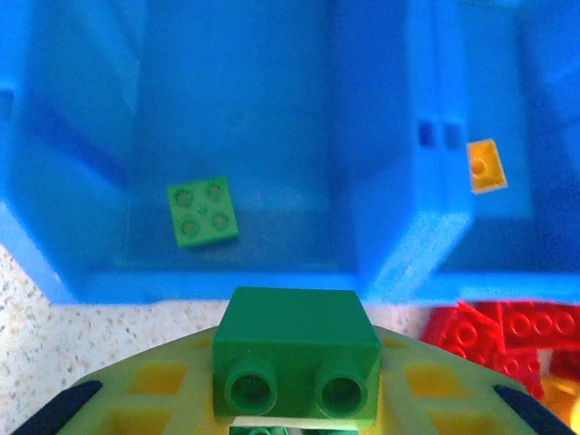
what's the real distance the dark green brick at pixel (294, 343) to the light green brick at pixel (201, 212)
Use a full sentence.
The dark green brick at pixel (294, 343) and the light green brick at pixel (201, 212) are 14.1 cm apart.
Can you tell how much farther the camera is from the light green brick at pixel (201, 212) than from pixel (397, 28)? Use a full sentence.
Compared with pixel (397, 28), the light green brick at pixel (201, 212) is farther from the lens by 5.2 cm.
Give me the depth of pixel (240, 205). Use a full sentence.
The camera is separated from pixel (240, 205) by 22.3 cm.
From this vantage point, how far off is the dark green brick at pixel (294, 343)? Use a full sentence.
The z-distance from the camera to the dark green brick at pixel (294, 343) is 6.7 cm.
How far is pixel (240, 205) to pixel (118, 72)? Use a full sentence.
The distance of pixel (240, 205) from pixel (118, 72) is about 10.1 cm.
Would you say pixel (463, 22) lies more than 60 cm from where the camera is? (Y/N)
N.
